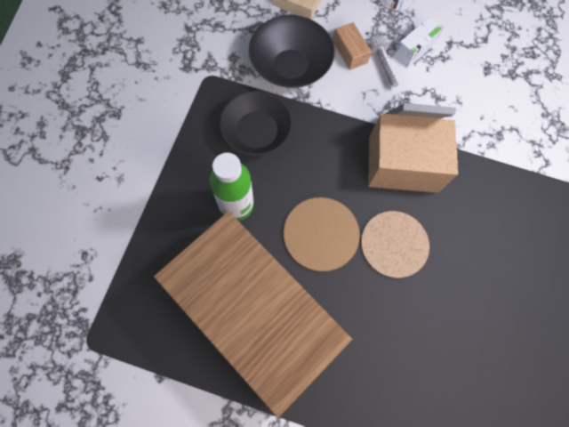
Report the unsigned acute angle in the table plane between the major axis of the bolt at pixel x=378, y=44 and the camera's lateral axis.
74°
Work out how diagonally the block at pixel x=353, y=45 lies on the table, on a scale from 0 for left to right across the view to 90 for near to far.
65°
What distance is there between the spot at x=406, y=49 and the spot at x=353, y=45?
8 cm
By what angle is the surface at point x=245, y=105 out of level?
47°
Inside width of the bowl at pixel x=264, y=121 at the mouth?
10 cm
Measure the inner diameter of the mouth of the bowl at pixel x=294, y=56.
12 cm
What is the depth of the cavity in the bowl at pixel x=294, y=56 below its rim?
3 cm
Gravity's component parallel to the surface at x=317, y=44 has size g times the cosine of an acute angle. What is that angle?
50°
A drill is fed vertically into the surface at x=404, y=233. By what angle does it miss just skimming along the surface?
90°
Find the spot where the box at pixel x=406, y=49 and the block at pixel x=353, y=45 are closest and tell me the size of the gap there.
4 cm
